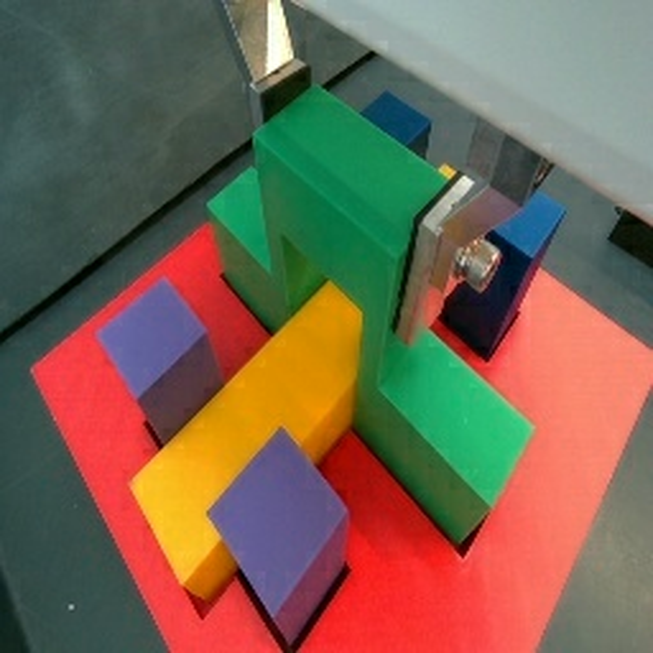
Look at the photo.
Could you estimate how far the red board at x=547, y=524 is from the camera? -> 16.4 cm
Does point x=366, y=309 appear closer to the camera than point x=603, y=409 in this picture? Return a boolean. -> true
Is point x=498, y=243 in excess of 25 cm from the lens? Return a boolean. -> false
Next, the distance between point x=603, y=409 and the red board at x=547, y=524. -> 5.6 cm
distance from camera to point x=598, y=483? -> 17.1 cm
